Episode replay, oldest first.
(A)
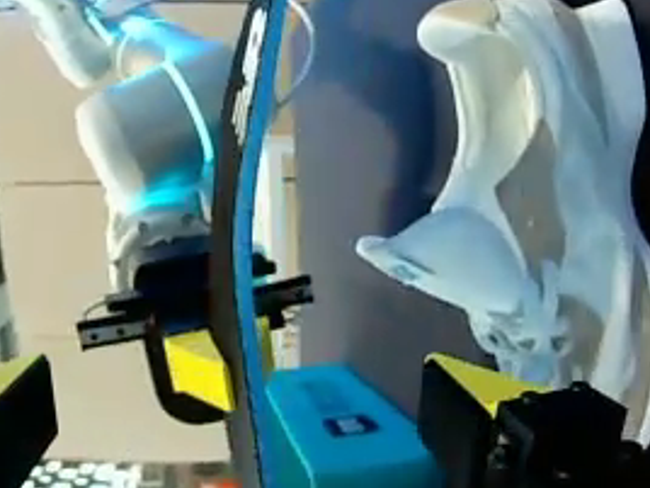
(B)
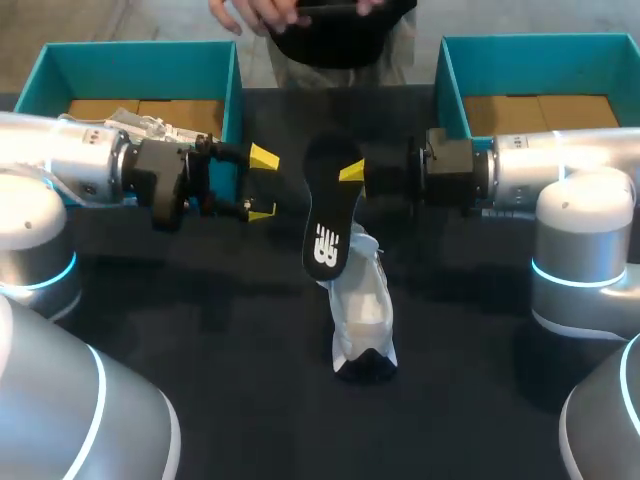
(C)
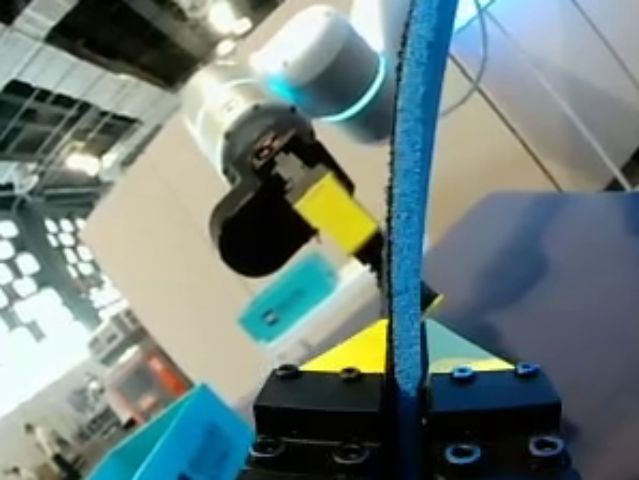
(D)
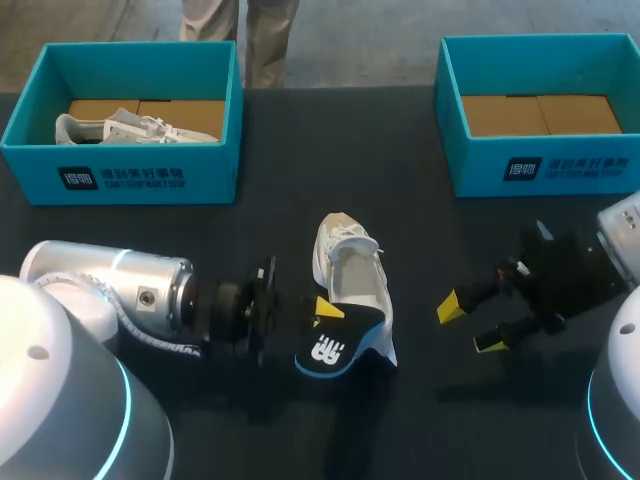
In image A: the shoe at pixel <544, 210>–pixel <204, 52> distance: 34 cm
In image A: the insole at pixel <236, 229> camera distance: 15 cm
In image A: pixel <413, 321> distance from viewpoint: 57 cm
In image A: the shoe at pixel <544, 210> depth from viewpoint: 21 cm
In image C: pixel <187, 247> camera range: 246 cm
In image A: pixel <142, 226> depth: 37 cm
